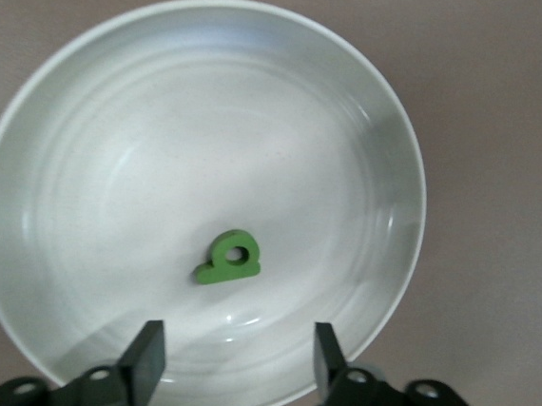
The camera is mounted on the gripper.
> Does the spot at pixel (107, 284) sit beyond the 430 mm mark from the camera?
no
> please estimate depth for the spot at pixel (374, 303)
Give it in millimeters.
206
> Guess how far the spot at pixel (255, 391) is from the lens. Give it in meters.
0.204
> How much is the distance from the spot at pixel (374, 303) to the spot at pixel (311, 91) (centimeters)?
12.0
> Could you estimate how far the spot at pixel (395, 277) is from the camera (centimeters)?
20.0
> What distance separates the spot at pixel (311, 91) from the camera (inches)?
6.7
